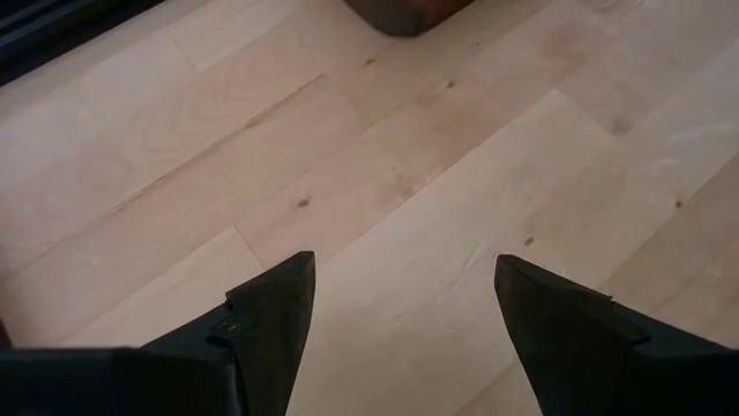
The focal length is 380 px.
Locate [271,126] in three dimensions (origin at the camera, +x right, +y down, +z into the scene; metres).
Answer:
(-0.059, -0.050, 0.219)

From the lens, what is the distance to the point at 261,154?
0.213m

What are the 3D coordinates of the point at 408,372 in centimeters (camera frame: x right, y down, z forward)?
(1.7, 7.5, 17.4)

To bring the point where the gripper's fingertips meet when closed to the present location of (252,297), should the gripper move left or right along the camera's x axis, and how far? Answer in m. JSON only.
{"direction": "left", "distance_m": 0.035}

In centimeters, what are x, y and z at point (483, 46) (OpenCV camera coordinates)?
(7.1, -10.6, 23.8)

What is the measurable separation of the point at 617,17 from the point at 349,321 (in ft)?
0.851

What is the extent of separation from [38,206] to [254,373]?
215 mm

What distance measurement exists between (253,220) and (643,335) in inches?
6.97

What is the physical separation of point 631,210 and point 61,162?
1.047 ft

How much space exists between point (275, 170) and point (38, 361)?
180mm

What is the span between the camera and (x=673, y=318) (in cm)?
18.1

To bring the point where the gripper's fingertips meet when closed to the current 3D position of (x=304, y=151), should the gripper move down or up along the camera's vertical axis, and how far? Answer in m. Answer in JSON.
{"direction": "up", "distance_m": 0.054}

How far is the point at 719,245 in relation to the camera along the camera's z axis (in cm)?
19.3

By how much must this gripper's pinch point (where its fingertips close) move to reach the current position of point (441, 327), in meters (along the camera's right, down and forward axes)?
(0.023, 0.036, 0.071)

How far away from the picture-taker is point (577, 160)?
21.0 centimetres

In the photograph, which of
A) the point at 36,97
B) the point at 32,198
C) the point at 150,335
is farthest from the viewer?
the point at 36,97

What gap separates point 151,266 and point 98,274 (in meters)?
0.027

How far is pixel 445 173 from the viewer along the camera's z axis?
0.208 meters

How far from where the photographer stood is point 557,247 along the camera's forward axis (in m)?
0.193

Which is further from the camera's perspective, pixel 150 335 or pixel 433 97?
pixel 433 97

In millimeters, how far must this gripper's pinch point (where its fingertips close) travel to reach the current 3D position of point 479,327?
90

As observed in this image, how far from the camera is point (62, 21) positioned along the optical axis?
0.740 feet

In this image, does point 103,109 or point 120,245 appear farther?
point 103,109

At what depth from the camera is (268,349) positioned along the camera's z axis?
7.3 cm

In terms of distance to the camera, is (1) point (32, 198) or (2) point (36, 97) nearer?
(1) point (32, 198)

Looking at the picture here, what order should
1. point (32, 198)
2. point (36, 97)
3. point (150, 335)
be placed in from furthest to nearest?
point (36, 97)
point (32, 198)
point (150, 335)

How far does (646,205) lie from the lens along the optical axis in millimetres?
201
